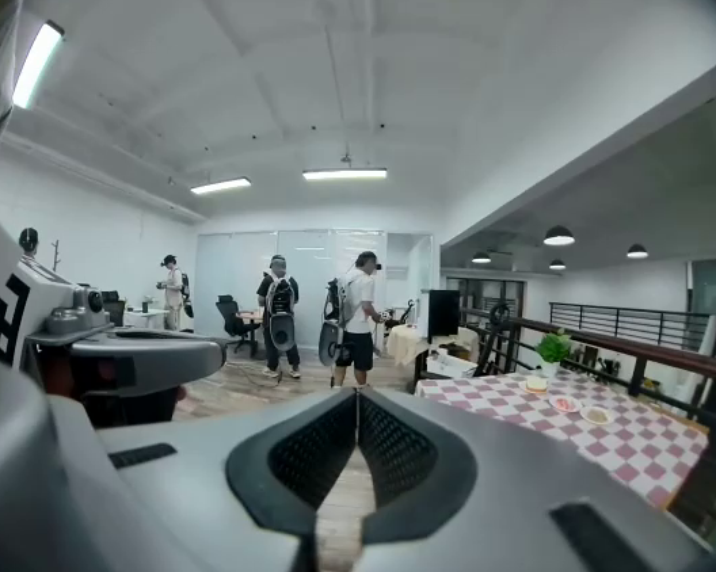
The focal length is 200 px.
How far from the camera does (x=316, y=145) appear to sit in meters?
3.11

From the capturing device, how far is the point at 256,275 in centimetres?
400.8

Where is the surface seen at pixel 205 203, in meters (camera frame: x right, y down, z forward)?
(-3.688, -2.010, 4.097)

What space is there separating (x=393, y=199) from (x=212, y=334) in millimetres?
4923

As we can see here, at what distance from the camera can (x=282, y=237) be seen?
13.018ft

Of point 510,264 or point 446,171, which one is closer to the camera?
point 446,171

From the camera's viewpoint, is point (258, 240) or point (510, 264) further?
point (510, 264)

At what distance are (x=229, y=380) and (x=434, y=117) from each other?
458.6 centimetres

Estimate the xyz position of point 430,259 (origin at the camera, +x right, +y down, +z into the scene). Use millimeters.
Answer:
(1385, -508, 3773)

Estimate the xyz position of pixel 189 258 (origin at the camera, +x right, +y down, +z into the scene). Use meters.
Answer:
(-4.074, -0.692, 4.094)

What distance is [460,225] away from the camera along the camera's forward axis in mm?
2913

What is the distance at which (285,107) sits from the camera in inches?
92.16

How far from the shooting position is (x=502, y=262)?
5.41m

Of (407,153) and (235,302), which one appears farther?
(235,302)

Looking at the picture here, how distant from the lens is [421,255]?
13.313 feet

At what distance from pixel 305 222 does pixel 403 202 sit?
194.7 cm

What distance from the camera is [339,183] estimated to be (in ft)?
12.48

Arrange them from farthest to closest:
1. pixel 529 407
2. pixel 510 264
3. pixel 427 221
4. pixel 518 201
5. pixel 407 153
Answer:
pixel 510 264 > pixel 427 221 > pixel 407 153 > pixel 518 201 > pixel 529 407

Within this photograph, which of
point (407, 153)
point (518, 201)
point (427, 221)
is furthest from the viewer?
point (427, 221)

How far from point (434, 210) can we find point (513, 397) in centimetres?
362.6

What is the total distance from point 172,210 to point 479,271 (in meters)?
8.22

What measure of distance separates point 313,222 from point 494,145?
320.9cm

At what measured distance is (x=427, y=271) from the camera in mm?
3901
